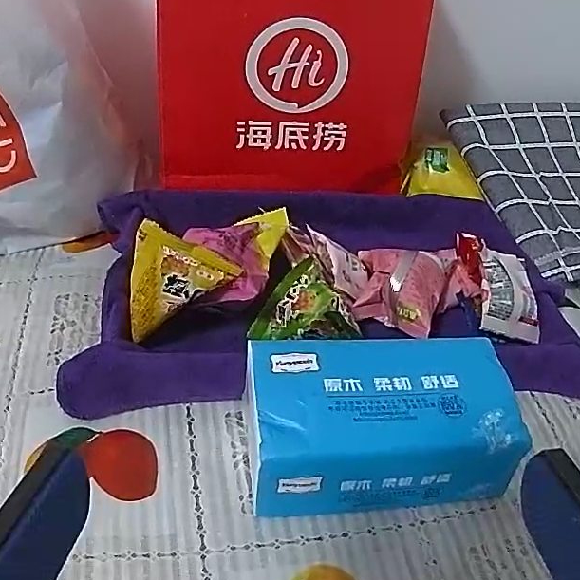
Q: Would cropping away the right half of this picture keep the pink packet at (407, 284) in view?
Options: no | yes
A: no
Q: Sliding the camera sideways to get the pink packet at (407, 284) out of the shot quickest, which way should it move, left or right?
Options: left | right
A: left
